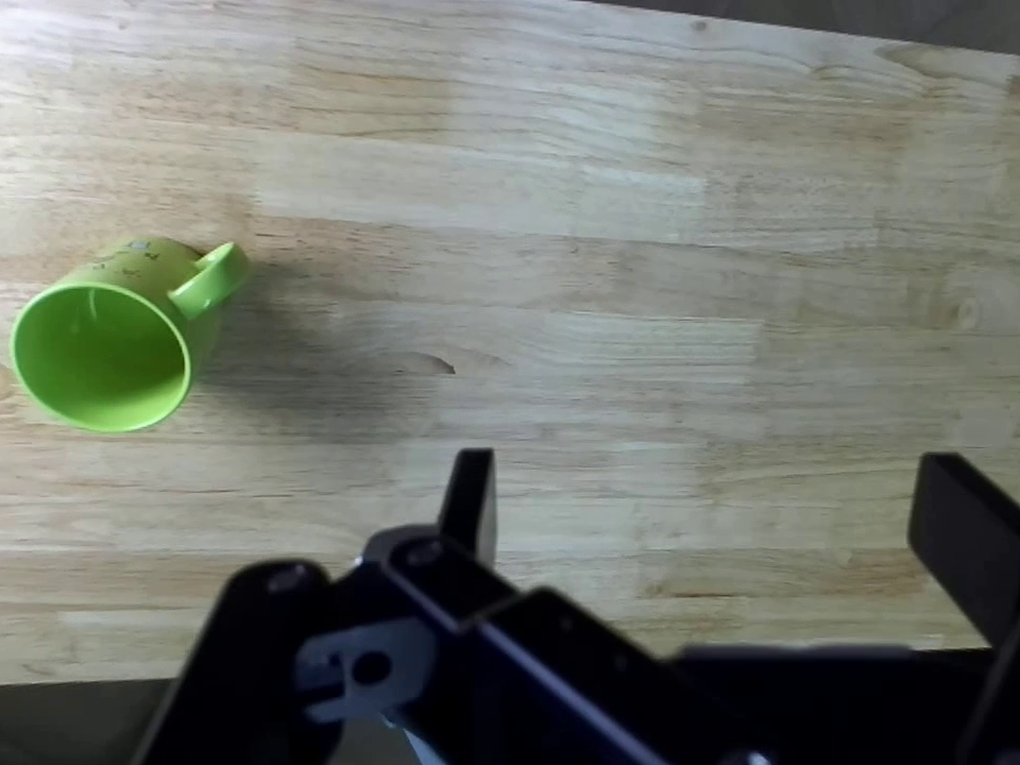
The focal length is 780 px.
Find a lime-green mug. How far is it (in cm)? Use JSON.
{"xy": [123, 329], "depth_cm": 49.0}
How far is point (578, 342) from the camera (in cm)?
54.7
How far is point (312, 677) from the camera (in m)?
0.105
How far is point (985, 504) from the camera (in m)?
0.134
